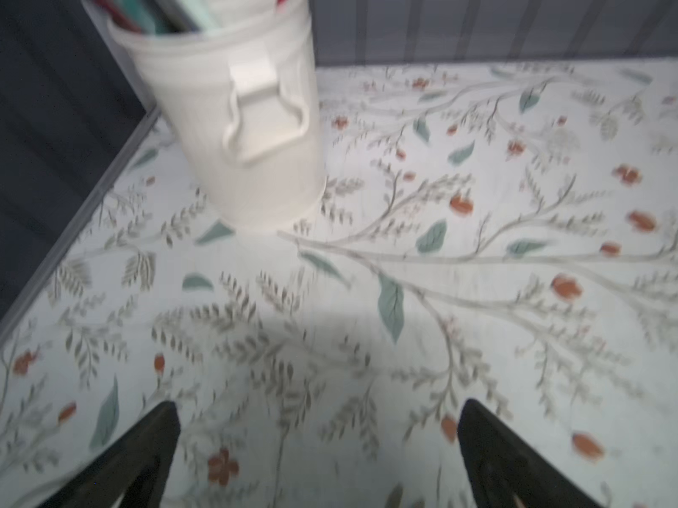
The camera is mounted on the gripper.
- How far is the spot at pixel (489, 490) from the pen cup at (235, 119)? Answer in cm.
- approx. 15.4 centimeters
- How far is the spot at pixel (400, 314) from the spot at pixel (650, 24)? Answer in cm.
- approx. 38.8 centimeters
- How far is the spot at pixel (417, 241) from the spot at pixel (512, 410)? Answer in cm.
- approx. 9.5 centimeters
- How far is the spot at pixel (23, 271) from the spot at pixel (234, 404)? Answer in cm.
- approx. 25.1 centimeters
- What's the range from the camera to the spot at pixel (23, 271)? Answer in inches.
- approx. 9.1 inches
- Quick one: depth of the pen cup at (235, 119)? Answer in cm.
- approx. 12.4 centimeters
